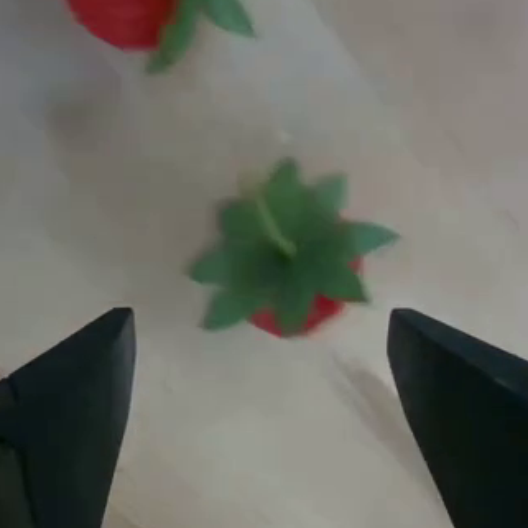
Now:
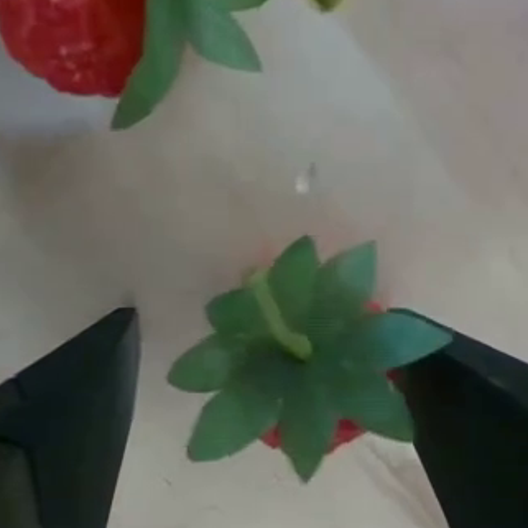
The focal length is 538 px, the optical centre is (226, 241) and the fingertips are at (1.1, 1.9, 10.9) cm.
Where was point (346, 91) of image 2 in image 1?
[320, 59]
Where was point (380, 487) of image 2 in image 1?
[340, 394]
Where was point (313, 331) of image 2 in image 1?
[297, 238]
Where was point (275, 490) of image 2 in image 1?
[258, 379]
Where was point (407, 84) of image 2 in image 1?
[367, 56]
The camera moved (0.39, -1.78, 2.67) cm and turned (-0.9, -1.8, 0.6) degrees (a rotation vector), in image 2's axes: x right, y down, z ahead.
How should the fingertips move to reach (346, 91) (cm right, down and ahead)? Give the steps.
Match in image 1: (320, 59)
Lens distortion: small
Corrected for the turn = (320, 59) rotated by (0.9, 1.8, -0.6) degrees = (336, 47)
Parallax in y = 47 - 91 = -44 px
Pixels from centre = 47 - 241 = -194 px
Depth = (focal length * move down - pixels from centre * move ahead) / parallax = (538 * (-1.78) - (-194) * 2.67) / (-44) = (-957.64 - (-517.98)) / (-44) = -439.66 / (-44) = 10.0 cm
Right of the camera = (x - centre x) * depth / focal length = (346 - 226) * 10.0 / 538 = 2.2 cm
Down from the camera = (y - centre y) * depth / focal length = (91 - 241) * 10.0 / 538 = -2.8 cm
From the fingertips = (right, down, depth) - fingertips = (2.2, -2.8, 10.0) - (1.1, 1.9, 10.9) = (1.1, -4.7, -0.9) cm
Would the fingertips close on that exact spot? no
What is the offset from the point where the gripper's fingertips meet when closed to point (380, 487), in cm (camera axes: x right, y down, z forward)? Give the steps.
Match in image 1: (340, 394)
Lens distortion: small
Corrected for the turn = (340, 394) rotated by (0.9, 1.8, -0.6) degrees = (359, 385)
Parallax in y = 385 - 487 = -102 px
Pixels from centre = 385 - 241 = 144 px
Depth = (focal length * move down - pixels from centre * move ahead) / parallax = (538 * (-1.78) - 144 * 2.67) / (-102) = (-957.64 - 384.48) / (-102) = -1342.12 / (-102) = 13.2 cm
Right of the camera = (x - centre x) * depth / focal length = (380 - 226) * 13.2 / 538 = 3.8 cm
Down from the camera = (y - centre y) * depth / focal length = (487 - 241) * 13.2 / 538 = 6.0 cm
From the fingertips = (right, down, depth) - fingertips = (3.8, 6.0, 13.2) - (1.1, 1.9, 10.9) = (2.7, 4.1, 2.3) cm
Would the fingertips close on that exact spot? no
